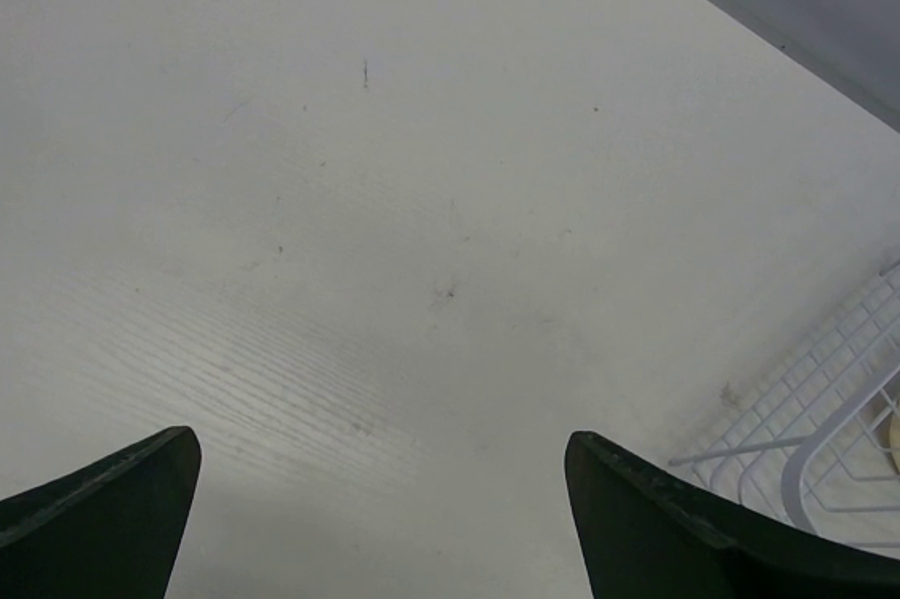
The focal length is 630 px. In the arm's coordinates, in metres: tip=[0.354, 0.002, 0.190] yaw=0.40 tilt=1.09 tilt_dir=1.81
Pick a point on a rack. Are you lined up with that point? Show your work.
Rack: at (801, 454)
Going straight down, the gripper lands at: (292, 462)
Gap right in the picture: about 0.205 m
Gap up in the picture: about 0.003 m
Picture right, in the arm's axes = (cos(yaw), sin(yaw)) = (cos(0.40), sin(0.40)) = (0.921, 0.389)
Picture up, in the arm's axes = (-sin(yaw), cos(yaw)) = (-0.389, 0.921)
Move = gap right * picture right + gap up * picture up = 0.205 * (0.921, 0.389) + 0.003 * (-0.389, 0.921) = (0.188, 0.083) m
Goal = tip + move = (0.354, 0.002) + (0.188, 0.083) = (0.542, 0.085) m
Length of the move = sqrt(0.188^2 + 0.083^2) = 0.206 m
Lined up (within 0.02 m)? 0.206 >= 0.02, so no
